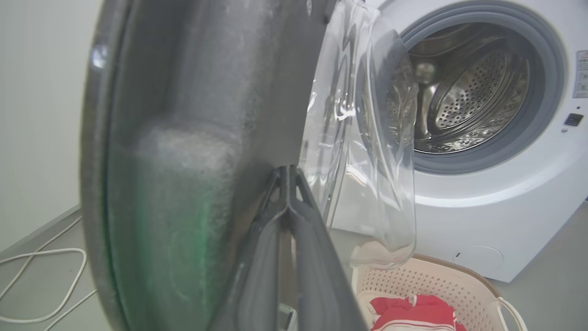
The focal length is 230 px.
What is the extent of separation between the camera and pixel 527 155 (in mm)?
443

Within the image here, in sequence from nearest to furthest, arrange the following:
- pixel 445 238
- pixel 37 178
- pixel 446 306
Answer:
1. pixel 446 306
2. pixel 445 238
3. pixel 37 178

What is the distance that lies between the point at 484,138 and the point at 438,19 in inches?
11.18

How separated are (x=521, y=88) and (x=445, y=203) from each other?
0.933 ft

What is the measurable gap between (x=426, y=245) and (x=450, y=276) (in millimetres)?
110

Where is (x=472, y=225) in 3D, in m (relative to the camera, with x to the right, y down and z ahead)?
(0.444, 0.163, 0.541)

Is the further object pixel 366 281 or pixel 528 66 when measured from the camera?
pixel 366 281

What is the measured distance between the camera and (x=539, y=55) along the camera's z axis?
1.193 ft

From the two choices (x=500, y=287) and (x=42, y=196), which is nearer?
(x=500, y=287)

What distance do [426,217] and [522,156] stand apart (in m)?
0.24

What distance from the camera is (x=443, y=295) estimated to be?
1.727 ft

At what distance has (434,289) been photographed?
1.761 ft

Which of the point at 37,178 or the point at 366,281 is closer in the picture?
the point at 366,281

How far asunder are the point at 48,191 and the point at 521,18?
1.31m

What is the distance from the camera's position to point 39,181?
0.71m

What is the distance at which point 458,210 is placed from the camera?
53.2cm

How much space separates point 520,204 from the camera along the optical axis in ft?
1.56

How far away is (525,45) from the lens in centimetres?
36.9

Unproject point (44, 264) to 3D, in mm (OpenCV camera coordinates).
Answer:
(-786, 332, 676)

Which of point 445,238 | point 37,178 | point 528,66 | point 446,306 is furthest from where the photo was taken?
point 37,178

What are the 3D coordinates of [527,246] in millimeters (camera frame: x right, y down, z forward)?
(575, 211, 517)

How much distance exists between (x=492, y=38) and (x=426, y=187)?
1.087 feet

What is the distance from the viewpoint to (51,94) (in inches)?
22.85
